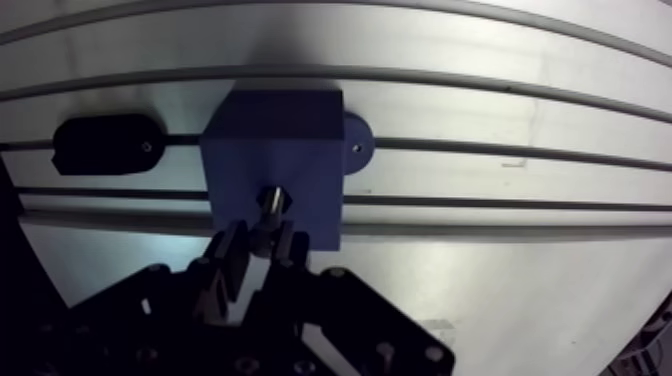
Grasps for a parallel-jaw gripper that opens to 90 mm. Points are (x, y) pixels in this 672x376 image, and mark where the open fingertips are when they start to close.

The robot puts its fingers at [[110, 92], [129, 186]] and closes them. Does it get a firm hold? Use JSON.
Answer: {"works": true}

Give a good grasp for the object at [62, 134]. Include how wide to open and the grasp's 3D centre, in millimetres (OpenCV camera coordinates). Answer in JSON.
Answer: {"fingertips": [[94, 100], [109, 180]], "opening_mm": 71, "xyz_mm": [-178, -43, 255]}

